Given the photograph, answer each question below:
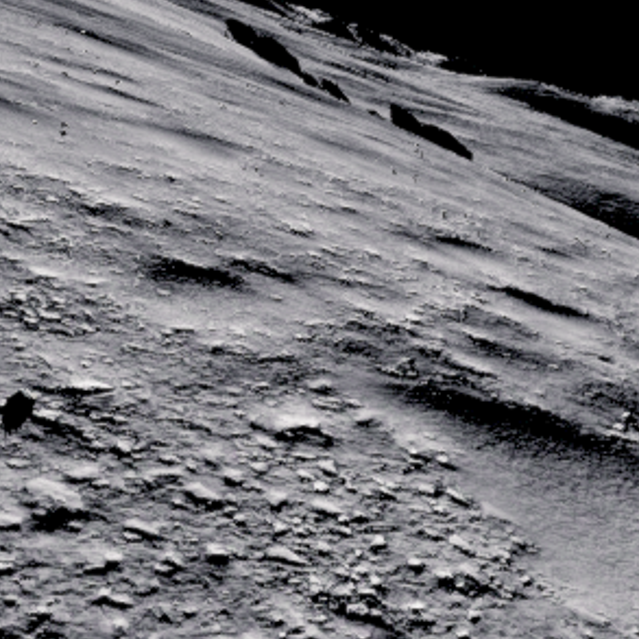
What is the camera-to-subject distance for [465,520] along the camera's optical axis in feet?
5.76

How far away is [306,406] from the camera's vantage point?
2071 mm

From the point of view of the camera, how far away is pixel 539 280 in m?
4.82

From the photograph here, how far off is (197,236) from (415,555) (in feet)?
6.89

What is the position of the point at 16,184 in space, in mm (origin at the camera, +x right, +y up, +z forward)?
(-1316, 562, 3169)

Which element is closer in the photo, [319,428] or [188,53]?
[319,428]

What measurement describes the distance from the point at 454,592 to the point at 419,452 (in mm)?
586

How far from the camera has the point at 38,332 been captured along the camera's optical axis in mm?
1997

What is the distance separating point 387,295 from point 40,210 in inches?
61.2

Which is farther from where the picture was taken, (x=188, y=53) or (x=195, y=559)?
(x=188, y=53)

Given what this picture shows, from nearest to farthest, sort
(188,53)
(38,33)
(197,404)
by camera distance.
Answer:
(197,404), (38,33), (188,53)

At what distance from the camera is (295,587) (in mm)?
1340

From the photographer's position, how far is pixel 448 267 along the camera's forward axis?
4315mm

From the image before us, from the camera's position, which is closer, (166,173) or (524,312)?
(524,312)

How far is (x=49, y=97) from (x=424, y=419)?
4.17 meters

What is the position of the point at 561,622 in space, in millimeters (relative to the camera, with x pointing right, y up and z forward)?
(547, -685, 1483)

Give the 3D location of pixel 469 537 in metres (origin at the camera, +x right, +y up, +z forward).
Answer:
(0.38, -0.55, 1.69)

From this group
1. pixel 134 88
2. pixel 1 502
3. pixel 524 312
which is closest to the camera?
pixel 1 502

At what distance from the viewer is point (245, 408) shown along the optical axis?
1950 mm

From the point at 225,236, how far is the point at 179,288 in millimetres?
846

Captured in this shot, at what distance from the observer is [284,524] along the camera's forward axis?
1519mm

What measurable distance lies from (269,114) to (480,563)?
738cm

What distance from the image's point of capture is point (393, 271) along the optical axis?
12.5 feet
